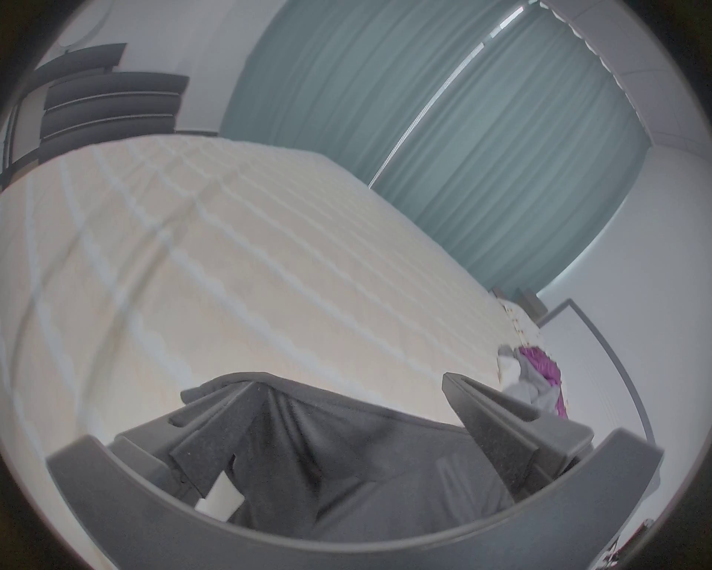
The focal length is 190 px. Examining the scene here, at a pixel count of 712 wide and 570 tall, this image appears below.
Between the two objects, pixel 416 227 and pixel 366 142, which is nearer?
pixel 416 227

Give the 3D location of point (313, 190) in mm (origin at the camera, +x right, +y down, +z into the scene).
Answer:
(-114, -255, 484)

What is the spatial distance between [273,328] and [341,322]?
8.5 cm

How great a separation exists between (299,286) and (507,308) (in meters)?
1.383

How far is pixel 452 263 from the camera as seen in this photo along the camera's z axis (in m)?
0.939

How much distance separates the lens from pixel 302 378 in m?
0.160

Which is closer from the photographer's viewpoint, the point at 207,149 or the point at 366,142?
the point at 207,149

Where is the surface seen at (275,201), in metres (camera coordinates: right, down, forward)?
(-0.153, -0.159, 0.334)

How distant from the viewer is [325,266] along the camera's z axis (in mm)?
290

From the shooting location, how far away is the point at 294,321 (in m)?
0.195

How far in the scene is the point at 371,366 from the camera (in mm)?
214

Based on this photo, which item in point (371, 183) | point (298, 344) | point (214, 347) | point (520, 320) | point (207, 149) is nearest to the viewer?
point (214, 347)

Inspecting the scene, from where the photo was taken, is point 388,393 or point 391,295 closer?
point 388,393

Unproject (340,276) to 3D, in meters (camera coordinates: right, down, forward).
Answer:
(-0.023, -0.013, 0.295)

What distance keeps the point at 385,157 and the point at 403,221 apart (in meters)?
0.627

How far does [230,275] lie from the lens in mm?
182

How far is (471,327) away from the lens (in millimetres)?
499

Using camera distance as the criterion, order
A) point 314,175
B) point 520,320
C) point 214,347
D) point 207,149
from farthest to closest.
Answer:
point 520,320, point 314,175, point 207,149, point 214,347

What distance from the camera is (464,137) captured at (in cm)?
96.1

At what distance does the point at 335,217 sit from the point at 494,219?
4.353 feet

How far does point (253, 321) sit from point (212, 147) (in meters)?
0.490

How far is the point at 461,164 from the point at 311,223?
127.3 cm

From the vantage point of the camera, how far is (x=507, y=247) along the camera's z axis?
48.65 inches
